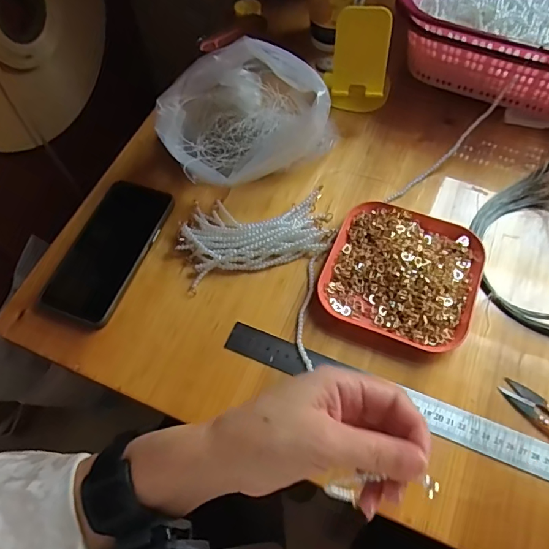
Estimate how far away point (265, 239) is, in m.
0.468
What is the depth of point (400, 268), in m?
0.440
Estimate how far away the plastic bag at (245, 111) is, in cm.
48.7
